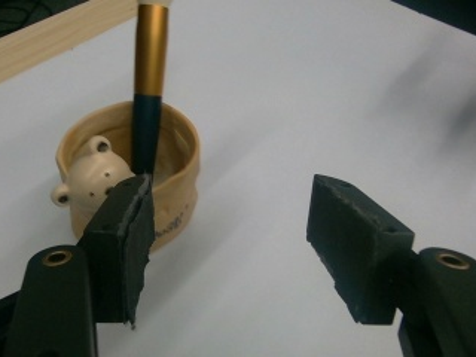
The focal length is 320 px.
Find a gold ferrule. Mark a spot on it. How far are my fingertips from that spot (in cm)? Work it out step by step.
Where the fingertips would meet: at (231, 200), depth ≈ 11.4 cm
Gold ferrule: at (152, 30), depth ≈ 17.0 cm
Forward = object depth - fingertip depth = 17.0 - 11.4 = 5.6 cm
Right of the fingertips ≈ -3.7 cm
Down from the fingertips ≈ -8.6 cm
Distance = √(forward² + right² + down²) = √(5.6² + (-3.7)² + (-8.6)²) = 10.9 cm
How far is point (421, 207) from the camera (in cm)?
27.0
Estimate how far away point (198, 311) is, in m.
0.207
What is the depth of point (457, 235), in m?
0.258
